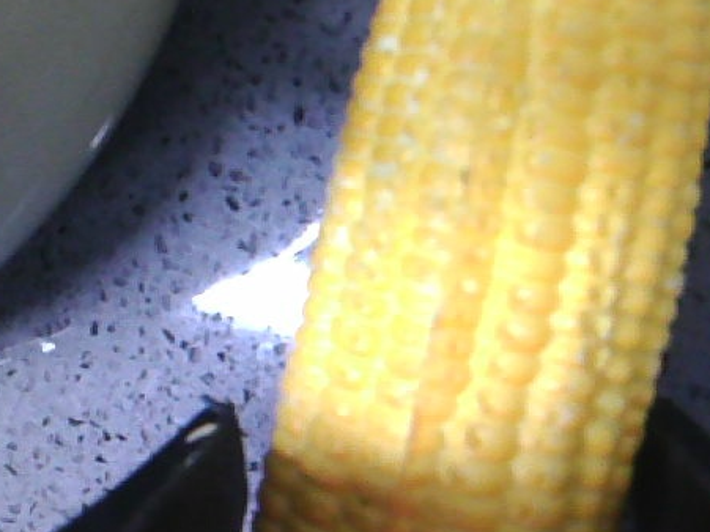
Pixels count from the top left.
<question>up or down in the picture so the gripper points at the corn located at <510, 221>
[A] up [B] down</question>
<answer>[A] up</answer>
